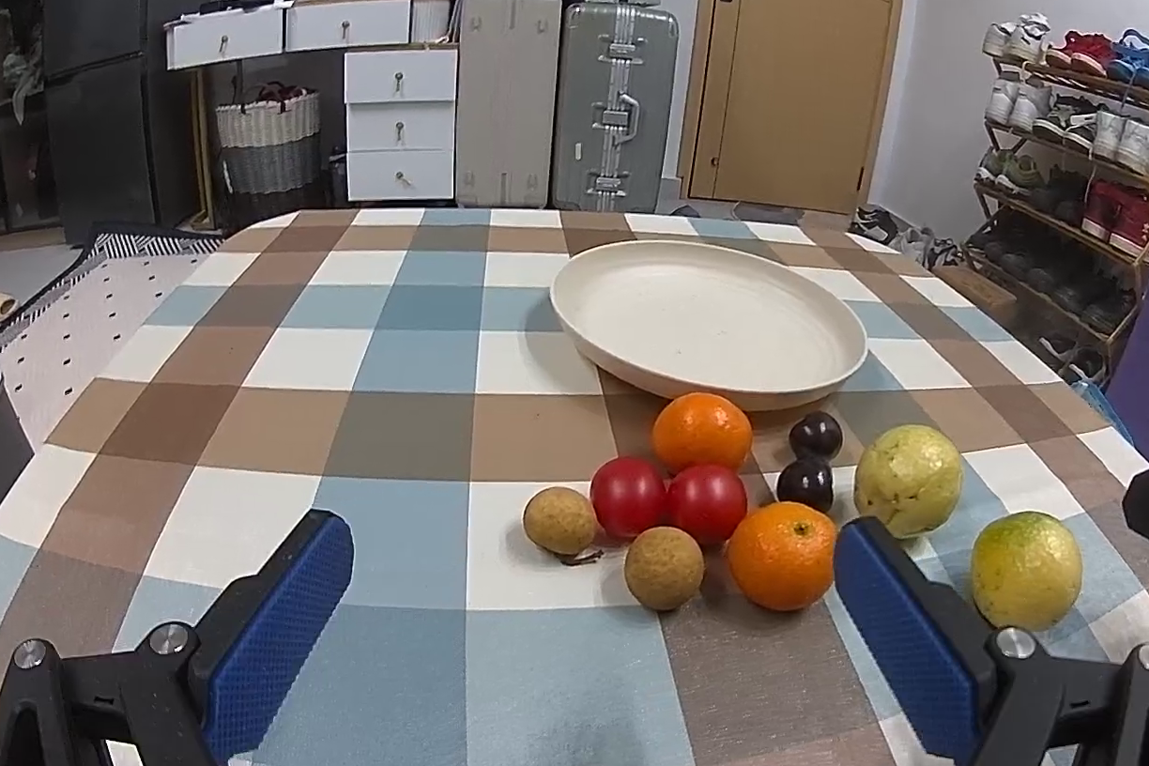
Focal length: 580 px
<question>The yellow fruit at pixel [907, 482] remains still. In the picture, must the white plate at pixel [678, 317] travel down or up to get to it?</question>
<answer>down</answer>
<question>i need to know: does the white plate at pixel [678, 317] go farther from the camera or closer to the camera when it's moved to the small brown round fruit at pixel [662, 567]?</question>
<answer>closer</answer>
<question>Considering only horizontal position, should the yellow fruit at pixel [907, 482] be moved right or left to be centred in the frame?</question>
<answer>left</answer>
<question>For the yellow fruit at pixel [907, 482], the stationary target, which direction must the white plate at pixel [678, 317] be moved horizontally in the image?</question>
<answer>right</answer>
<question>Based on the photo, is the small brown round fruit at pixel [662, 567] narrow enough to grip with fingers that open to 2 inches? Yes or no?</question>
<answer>yes</answer>
